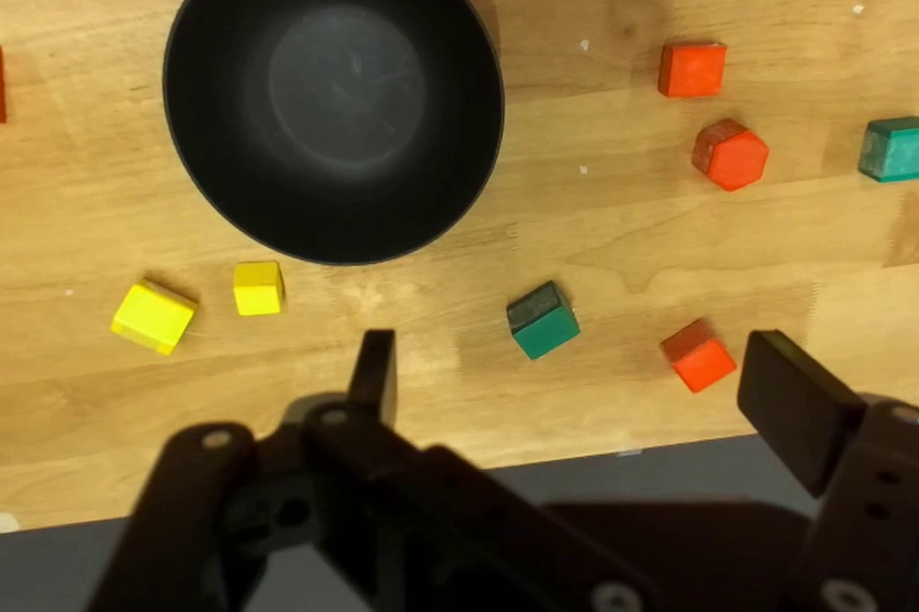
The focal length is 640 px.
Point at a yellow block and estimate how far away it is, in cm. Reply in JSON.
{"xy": [154, 312], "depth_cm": 41.6}
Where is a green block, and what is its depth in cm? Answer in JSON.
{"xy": [541, 316], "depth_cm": 43.2}
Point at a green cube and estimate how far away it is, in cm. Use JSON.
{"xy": [903, 139], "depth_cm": 39.4}
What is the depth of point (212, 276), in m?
0.439
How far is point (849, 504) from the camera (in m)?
0.086
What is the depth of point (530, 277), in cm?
45.4
